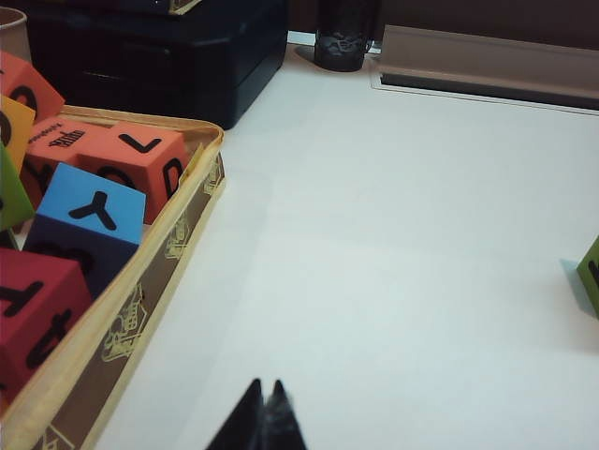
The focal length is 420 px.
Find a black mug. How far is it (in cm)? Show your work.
Pixel: (346, 21)
Edges: (317, 32), (370, 36)
Size in pixels = sqrt((370 - 317)**2 + (36 - 32)**2) = 53 px
True size ~ 7.7 cm
Distance = focal length * true size / size in pixels = 420 * 7.7 / 53 = 61.0 cm
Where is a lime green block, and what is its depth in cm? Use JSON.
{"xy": [15, 205], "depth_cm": 21.6}
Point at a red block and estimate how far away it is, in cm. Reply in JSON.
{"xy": [44, 294], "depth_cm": 18.8}
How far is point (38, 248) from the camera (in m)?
0.217
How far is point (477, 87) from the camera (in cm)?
61.6
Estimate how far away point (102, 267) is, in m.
0.231
